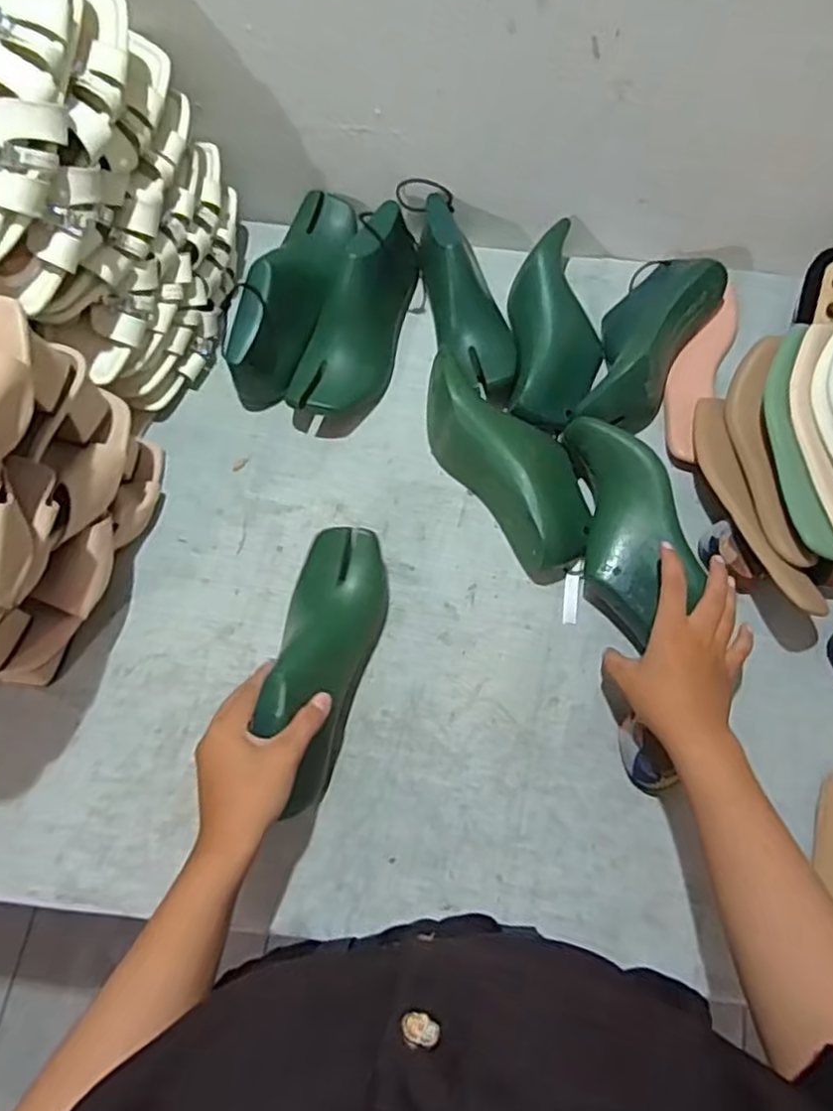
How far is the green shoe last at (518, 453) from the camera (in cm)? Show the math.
Edge pixels: (431, 366), (582, 556)
Real span ≈ 22.9 cm
Span in pixels = sqrt((582 - 431)^2 + (556 - 366)^2) = 243 px
Focal length ≈ 690 px
Distance = focal length * real span / span in pixels = 690 * 22.9 / 243 = 65.0 cm
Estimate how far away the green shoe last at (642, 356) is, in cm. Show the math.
Edge pixels: (696, 259), (600, 421)
Real span ≈ 18.9 cm
Span in pixels = sqrt((696 - 600)^2 + (421 - 259)^2) = 188 px
Distance = focal length * real span / span in pixels = 690 * 18.9 / 188 = 69.4 cm
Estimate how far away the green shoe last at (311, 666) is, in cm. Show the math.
Edge pixels: (375, 535), (281, 818)
Real span ≈ 24.3 cm
Span in pixels = sqrt((375 - 281)^2 + (818 - 535)^2) = 298 px
Distance = focal length * real span / span in pixels = 690 * 24.3 / 298 = 56.3 cm
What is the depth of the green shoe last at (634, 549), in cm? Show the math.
Edge pixels: (566, 426), (648, 642)
Real span ≈ 20.4 cm
Span in pixels = sqrt((648 - 566)^2 + (642 - 426)^2) = 231 px
Distance = focal length * real span / span in pixels = 690 * 20.4 / 231 = 60.9 cm
